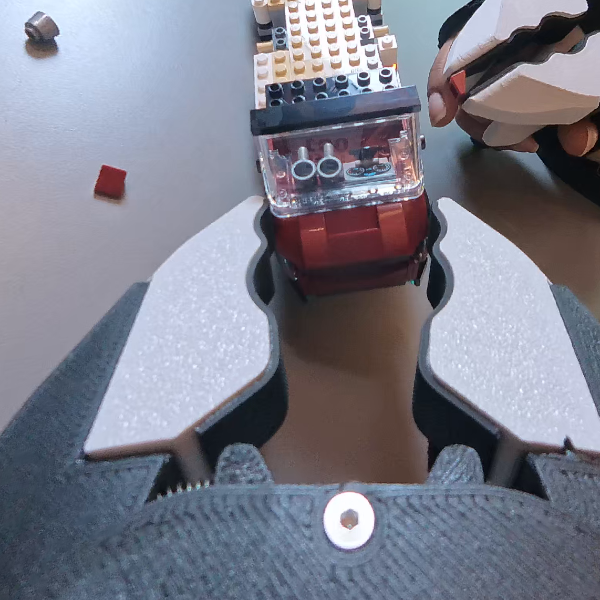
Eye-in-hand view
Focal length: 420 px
### The grey table near <11, 272> — depth?
About 131 mm from the camera.

### Are the camera and the brick truck near <339, 163> separated by more than 200 mm? True or false?
false

### Please compute the straight-line distance between the red tile near <110, 180> and the brick truck near <339, 163>.
They're about 79 mm apart.

### How far from the camera would you say the grey cone near <40, 26> is?
About 147 mm.

### Distance of the red tile near <110, 180> from the lens?
That's 145 mm.

### depth of the surface at <18, 10>
154 mm.

